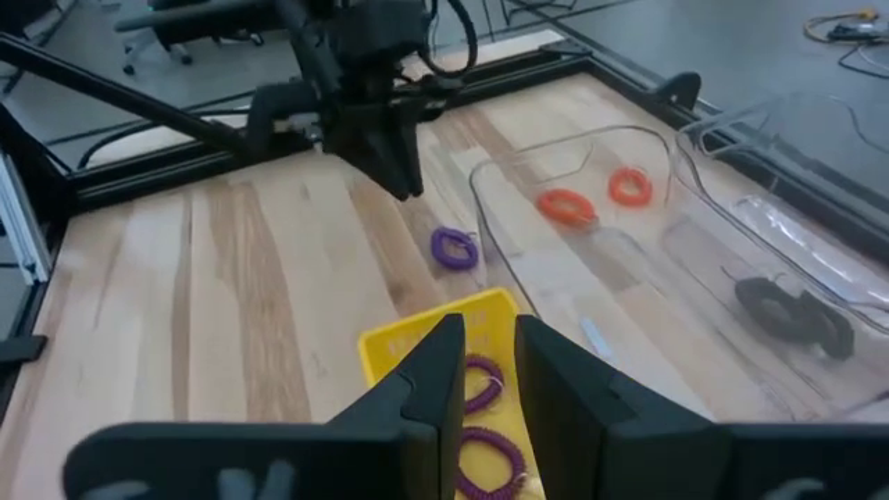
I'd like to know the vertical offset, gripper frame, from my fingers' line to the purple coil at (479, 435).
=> down by 0.167 m
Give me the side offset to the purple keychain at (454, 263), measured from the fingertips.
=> left by 0.004 m
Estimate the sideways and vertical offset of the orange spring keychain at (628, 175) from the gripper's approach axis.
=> right by 0.188 m, down by 0.037 m
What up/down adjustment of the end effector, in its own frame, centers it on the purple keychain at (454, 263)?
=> down by 0.102 m
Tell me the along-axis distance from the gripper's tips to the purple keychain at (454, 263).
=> about 0.299 m
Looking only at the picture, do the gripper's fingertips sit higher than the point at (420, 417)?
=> yes
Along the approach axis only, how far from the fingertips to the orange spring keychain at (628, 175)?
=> about 0.397 m
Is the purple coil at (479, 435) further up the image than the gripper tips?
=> no
